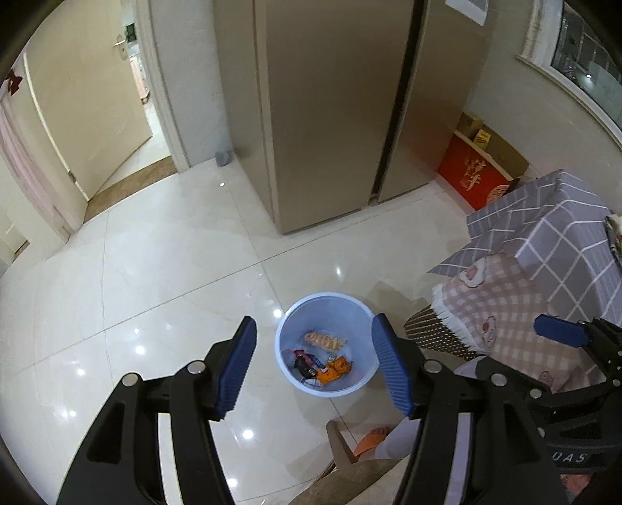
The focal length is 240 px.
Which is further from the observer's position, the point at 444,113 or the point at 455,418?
the point at 444,113

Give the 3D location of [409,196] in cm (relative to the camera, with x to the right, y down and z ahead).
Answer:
(49.4, -32.5, 112.5)

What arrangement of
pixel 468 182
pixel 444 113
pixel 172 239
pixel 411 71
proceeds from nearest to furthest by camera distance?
1. pixel 411 71
2. pixel 444 113
3. pixel 172 239
4. pixel 468 182

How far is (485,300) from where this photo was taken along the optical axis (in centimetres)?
28.9

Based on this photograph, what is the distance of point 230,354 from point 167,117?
1315 millimetres

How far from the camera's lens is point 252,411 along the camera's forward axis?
62.5cm

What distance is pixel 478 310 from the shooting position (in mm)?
315

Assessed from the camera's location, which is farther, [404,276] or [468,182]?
[468,182]

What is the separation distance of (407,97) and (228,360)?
852 millimetres

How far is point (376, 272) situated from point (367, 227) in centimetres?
21.8

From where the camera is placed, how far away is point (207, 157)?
122.3 centimetres

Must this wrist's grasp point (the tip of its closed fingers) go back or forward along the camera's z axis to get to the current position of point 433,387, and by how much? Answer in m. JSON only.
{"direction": "back", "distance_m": 0.067}

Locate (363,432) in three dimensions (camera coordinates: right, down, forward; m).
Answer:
(0.158, 0.544, 0.598)

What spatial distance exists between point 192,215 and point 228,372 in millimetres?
1110

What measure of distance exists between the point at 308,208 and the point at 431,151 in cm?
65.1

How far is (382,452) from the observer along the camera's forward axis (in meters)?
0.39

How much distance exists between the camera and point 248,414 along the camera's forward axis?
2.025 feet

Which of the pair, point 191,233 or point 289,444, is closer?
point 289,444

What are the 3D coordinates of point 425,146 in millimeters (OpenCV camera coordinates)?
(486, -493, 876)

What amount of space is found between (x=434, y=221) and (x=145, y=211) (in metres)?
1.49

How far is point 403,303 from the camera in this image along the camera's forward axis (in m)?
0.83

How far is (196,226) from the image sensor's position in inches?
38.48

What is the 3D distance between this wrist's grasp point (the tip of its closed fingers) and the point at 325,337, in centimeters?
62.8

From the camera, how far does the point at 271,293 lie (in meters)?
0.84

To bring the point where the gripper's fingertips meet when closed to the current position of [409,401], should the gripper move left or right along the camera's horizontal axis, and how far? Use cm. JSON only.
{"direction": "right", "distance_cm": 3.1}

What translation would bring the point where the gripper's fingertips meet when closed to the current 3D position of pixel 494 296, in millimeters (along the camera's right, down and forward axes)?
(262, 18, 141)

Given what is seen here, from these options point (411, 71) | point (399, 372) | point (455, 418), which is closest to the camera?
point (455, 418)
